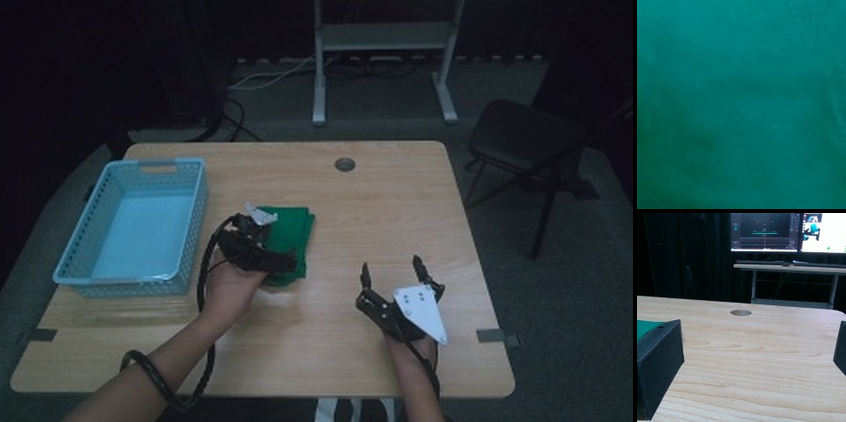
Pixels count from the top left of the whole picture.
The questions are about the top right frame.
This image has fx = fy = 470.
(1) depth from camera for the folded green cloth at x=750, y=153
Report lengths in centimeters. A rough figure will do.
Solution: 12 centimeters
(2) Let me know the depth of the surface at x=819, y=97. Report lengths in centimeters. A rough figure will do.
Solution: 13 centimeters
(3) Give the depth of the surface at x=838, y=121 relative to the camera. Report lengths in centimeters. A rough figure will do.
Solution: 13 centimeters
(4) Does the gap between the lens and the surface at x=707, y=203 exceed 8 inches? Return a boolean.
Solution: False
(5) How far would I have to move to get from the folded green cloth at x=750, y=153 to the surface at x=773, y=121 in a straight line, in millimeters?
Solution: 11 millimeters
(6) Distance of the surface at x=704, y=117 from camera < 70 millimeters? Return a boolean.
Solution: False
